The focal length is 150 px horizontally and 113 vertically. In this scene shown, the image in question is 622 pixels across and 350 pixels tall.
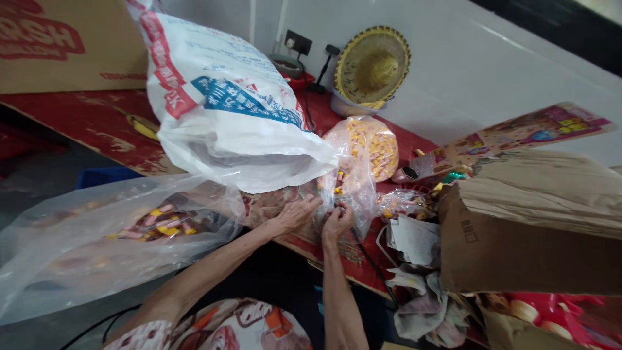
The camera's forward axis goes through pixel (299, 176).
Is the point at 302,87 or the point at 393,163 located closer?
the point at 393,163

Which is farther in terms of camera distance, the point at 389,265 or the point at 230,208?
the point at 389,265

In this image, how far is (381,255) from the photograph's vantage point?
1.465 feet

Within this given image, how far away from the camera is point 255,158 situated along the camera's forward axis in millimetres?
520

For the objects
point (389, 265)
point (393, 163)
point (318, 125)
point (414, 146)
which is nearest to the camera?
point (389, 265)

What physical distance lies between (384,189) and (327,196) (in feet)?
1.023

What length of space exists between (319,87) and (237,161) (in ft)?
3.165

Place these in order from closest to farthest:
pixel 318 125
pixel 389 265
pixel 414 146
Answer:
pixel 389 265, pixel 318 125, pixel 414 146

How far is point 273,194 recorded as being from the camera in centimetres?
46.8

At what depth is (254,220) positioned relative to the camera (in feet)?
1.345

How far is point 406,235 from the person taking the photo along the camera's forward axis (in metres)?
0.447

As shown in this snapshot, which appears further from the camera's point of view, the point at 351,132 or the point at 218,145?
the point at 351,132

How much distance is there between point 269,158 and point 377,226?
485 millimetres

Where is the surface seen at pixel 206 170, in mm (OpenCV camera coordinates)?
(-220, -19, 356)

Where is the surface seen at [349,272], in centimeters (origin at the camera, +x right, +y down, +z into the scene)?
(13.3, 34.3, 40.5)

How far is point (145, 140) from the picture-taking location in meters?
0.456

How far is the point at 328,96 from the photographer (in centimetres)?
99.3

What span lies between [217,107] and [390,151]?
0.644 m

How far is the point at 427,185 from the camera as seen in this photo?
0.672 m

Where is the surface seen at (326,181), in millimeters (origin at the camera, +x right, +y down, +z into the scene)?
(92, 23, 525)

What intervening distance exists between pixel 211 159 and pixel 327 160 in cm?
34.5

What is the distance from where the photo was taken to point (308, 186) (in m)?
0.513

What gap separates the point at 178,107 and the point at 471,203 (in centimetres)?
56.3
